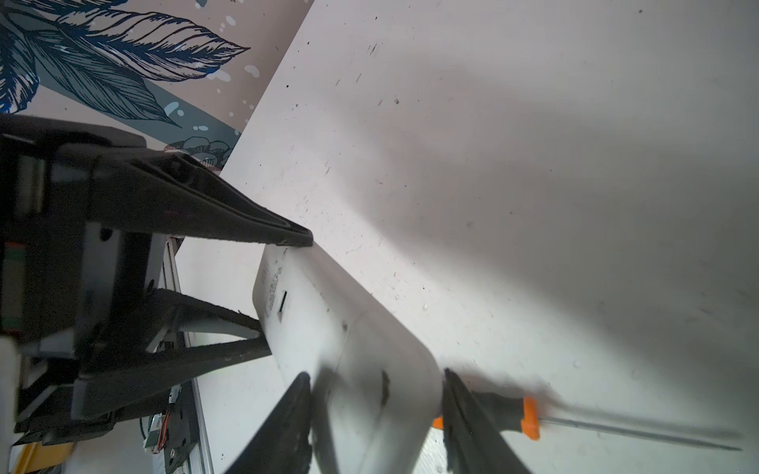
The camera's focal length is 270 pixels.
left/right distance from the fingertips to the orange-and-black screwdriver
Roughly is fine. Reply in plain English.
Answer:
8 cm right, approximately.
tcp to the orange-and-black screwdriver along the approach axis, how far
Roughly is fine. Reply in plain English.
Answer:
3 cm ahead.
What's the image-vertical offset of the orange-and-black screwdriver from the gripper's line in the wrist camera? Roughly is fine. Reply in plain English.
Answer:
6 cm down in the tool frame.
